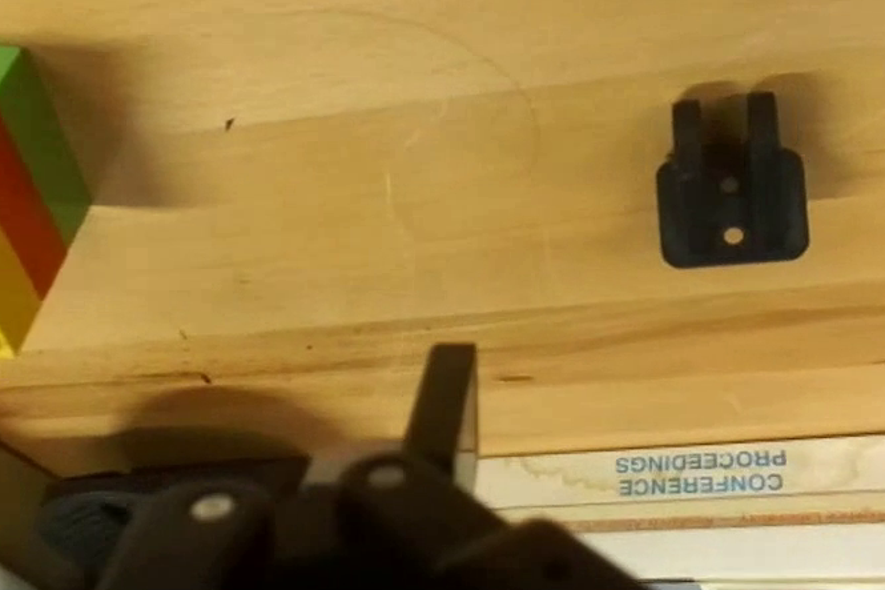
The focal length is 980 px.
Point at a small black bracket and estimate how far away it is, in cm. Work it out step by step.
Location: (732, 181)
Opposite edges: (656, 185), (803, 174)
Size in the image = √((803 − 656)² + (185 − 174)²) = 147 px
True size ≈ 3.9 cm
Distance = focal length × true size ÷ size in the image = 980 × 3.9 ÷ 147 = 26.0 cm
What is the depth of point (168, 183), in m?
0.298
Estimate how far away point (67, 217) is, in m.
0.290
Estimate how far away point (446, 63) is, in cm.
25.6
